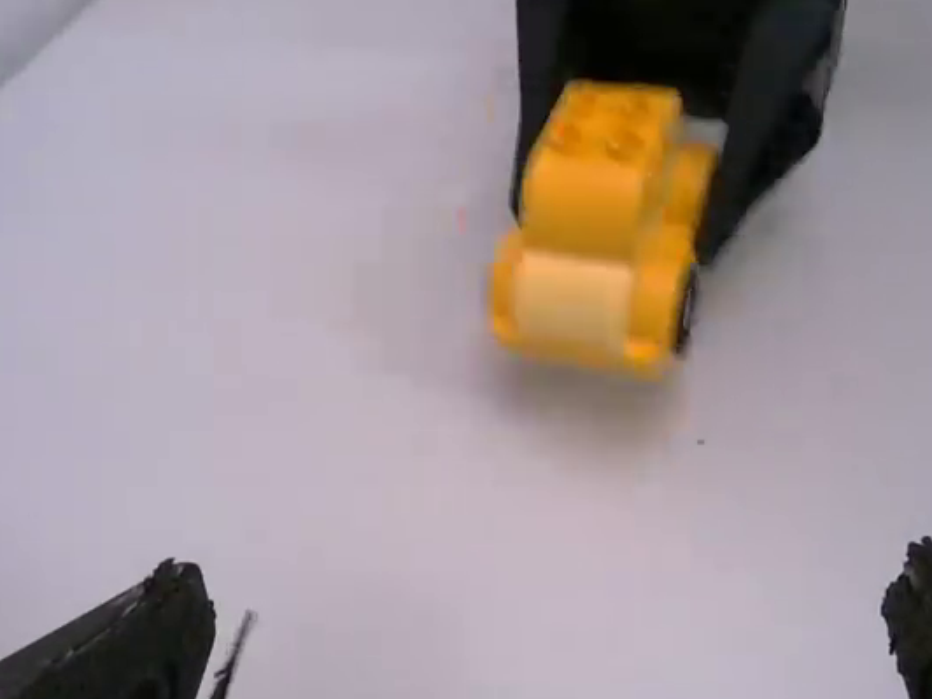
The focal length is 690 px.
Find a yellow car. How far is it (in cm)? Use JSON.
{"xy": [594, 275], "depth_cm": 18.5}
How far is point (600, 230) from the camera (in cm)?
18.2
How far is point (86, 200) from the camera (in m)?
0.319
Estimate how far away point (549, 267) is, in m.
0.187
